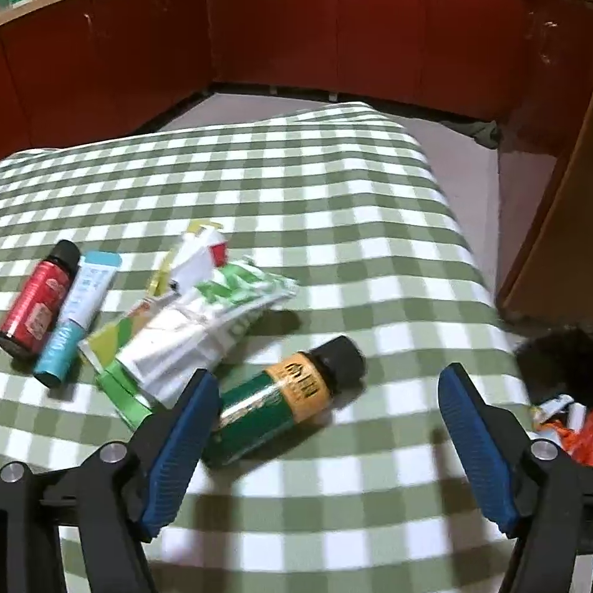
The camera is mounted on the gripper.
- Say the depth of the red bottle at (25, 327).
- 0.139 m.
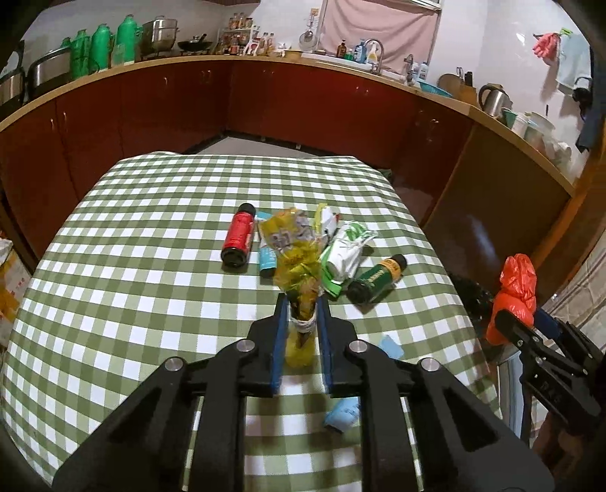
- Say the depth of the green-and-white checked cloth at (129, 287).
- 0.159 m.
